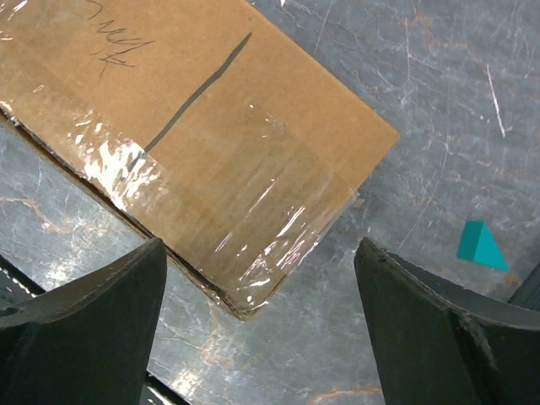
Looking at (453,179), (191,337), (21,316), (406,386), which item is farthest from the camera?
(453,179)

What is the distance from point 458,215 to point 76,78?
1.055ft

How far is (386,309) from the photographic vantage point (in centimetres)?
11.1

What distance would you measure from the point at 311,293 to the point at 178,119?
0.705ft

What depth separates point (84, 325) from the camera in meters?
0.079

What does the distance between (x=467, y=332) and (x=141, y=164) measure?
13.9 cm

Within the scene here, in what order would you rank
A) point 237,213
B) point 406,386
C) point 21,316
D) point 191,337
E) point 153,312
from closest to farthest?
point 21,316 < point 406,386 < point 153,312 < point 237,213 < point 191,337

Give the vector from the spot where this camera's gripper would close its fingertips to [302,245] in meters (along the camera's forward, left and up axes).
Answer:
(0.014, -0.018, -0.002)

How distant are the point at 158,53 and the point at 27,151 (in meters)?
0.218

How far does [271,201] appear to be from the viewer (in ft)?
0.537

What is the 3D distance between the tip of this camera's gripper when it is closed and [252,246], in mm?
14

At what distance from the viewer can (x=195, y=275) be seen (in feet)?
0.530

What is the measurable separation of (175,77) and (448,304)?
0.140 metres

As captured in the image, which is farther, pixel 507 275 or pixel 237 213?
pixel 507 275

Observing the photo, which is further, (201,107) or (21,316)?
(201,107)

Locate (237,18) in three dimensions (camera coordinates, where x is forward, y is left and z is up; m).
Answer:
(0.166, 0.015, 0.084)

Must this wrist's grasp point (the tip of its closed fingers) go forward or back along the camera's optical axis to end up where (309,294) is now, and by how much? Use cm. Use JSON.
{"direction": "forward", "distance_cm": 17.5}

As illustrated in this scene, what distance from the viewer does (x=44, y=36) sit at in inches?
6.28

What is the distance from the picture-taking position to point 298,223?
164 mm

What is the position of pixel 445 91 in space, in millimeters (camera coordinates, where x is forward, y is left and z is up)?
(341, -164, 103)

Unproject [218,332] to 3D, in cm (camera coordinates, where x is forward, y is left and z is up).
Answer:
(31.7, 4.5, -11.4)

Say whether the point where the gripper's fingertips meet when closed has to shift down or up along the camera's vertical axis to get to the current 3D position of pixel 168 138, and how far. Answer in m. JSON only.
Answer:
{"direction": "up", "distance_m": 0.046}

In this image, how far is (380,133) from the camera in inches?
6.65

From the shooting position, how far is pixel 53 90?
0.160 metres

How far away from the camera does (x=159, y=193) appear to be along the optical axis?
16.1 cm

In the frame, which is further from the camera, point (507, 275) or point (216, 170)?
point (507, 275)

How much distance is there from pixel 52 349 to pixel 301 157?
122 mm
